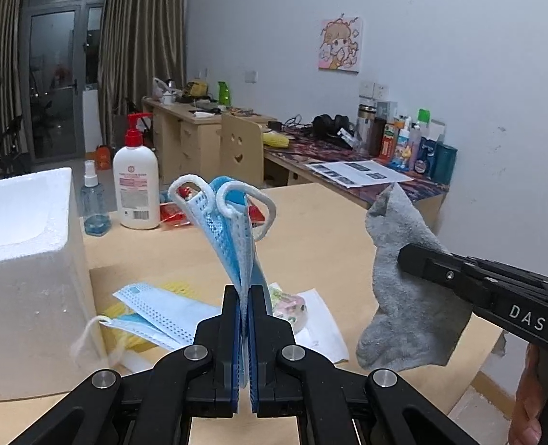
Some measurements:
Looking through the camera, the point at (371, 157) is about 1.166 m away.
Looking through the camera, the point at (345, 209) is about 0.665 m away.
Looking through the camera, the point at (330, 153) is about 1.138 m away.
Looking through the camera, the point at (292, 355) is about 0.080 m away.
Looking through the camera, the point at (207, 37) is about 2.586 m away.
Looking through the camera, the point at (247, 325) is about 0.100 m away.
